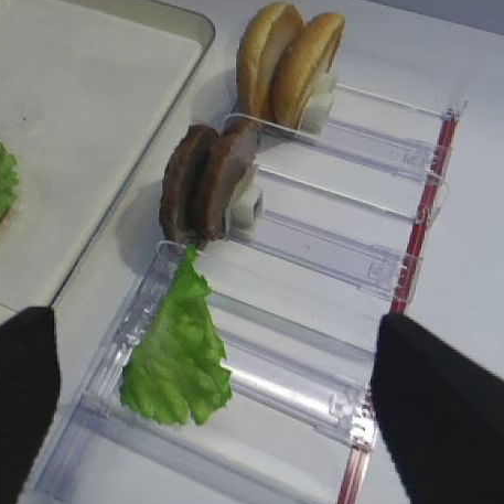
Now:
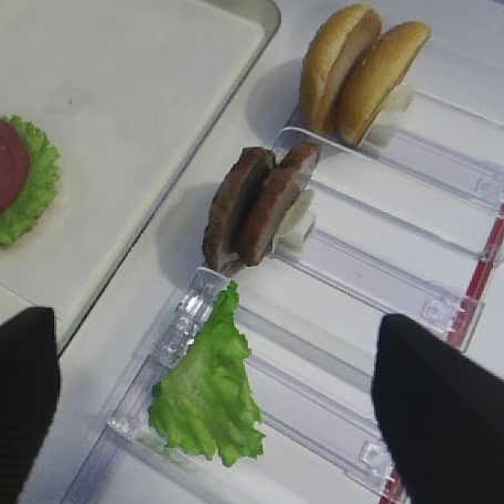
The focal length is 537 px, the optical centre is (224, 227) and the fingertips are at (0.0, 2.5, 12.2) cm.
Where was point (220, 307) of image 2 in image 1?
[179, 264]
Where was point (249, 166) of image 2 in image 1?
[196, 138]
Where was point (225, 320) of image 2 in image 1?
[185, 270]
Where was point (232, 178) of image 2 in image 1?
[181, 149]
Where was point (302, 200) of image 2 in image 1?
[248, 173]
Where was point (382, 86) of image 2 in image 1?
[307, 65]
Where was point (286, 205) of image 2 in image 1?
[233, 175]
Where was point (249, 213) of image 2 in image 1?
[199, 181]
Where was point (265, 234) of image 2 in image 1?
[215, 199]
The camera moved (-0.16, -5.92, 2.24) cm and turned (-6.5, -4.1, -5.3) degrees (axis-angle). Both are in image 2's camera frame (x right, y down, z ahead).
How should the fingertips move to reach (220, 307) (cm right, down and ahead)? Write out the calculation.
Same point in image 1: (179, 264)
Lens distortion: small
Corrected for the turn = (179, 264) rotated by (6.5, 4.1, 5.3) degrees = (217, 201)
Parallax in y = 201 - 307 = -106 px
Pixels from centre = 201 - 227 = -26 px
Depth = (focal length * move down - pixels from centre * move ahead) / parallax = (537 * (-5.92) - (-26) * 2.24) / (-106) = (-3179.04 - (-58.24)) / (-106) = -3120.8 / (-106) = 29.4 cm
Right of the camera = (x - centre x) * depth / focal length = (220 - 224) * 29.4 / 537 = -0.2 cm
Down from the camera = (y - centre y) * depth / focal length = (307 - 227) * 29.4 / 537 = 4.4 cm
Offset = (right, down, depth) - fingertips = (-0.2, 4.4, 29.4) - (0.0, 2.5, 12.2) = (-0.2, 1.9, 17.2) cm
Would the fingertips close on that exact spot? no
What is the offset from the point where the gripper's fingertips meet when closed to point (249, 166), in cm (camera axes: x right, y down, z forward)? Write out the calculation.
Same point in image 1: (196, 138)
Lens distortion: small
Corrected for the turn = (196, 138) rotated by (6.5, 4.1, 5.3) degrees = (246, 74)
Parallax in y = 74 - 166 = -92 px
Pixels from centre = 74 - 227 = -153 px
Depth = (focal length * move down - pixels from centre * move ahead) / parallax = (537 * (-5.92) - (-153) * 2.24) / (-92) = (-3179.04 - (-342.72)) / (-92) = -2836.32 / (-92) = 30.8 cm
Right of the camera = (x - centre x) * depth / focal length = (249 - 224) * 30.8 / 537 = 1.4 cm
Down from the camera = (y - centre y) * depth / focal length = (166 - 227) * 30.8 / 537 = -3.5 cm
Offset = (right, down, depth) - fingertips = (1.4, -3.5, 30.8) - (0.0, 2.5, 12.2) = (1.4, -6.0, 18.6) cm
Would the fingertips close on that exact spot? no
